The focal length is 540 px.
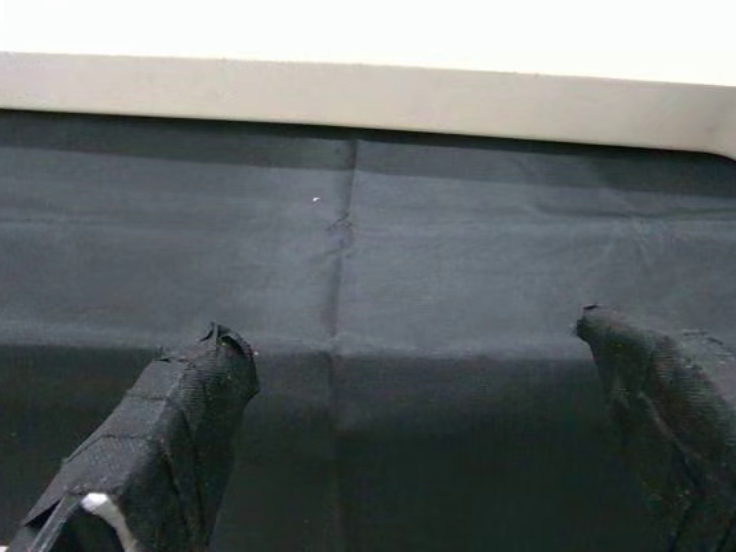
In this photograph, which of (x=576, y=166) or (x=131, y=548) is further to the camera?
(x=576, y=166)

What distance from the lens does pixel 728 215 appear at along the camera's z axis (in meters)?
0.223

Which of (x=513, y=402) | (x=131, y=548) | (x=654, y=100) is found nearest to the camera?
(x=131, y=548)

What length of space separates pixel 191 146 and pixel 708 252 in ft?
0.797

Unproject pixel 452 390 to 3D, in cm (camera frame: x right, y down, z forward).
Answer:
(2.8, 3.8, 17.8)

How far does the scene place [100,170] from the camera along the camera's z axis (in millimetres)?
268

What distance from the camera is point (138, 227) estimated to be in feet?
0.783

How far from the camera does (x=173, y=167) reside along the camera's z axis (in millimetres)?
269

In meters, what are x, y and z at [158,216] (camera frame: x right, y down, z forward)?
(-0.093, -0.026, 0.244)

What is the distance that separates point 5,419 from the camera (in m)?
0.211

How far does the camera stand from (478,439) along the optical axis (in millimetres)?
184

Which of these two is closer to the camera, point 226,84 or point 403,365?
point 403,365

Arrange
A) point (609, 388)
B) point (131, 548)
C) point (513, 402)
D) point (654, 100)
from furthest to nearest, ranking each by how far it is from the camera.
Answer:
point (654, 100)
point (513, 402)
point (609, 388)
point (131, 548)

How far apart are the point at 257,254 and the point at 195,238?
3.0cm

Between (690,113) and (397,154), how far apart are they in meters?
0.138

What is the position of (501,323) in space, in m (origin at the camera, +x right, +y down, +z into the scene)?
(0.046, 0.016, 0.183)

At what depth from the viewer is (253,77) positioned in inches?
10.88

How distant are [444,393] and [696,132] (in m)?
0.180

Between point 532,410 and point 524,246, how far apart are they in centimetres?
6.7

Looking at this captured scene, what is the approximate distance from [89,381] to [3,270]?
0.206 feet

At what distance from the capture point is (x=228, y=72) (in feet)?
0.909

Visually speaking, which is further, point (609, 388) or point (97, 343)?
point (97, 343)

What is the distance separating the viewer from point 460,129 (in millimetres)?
272
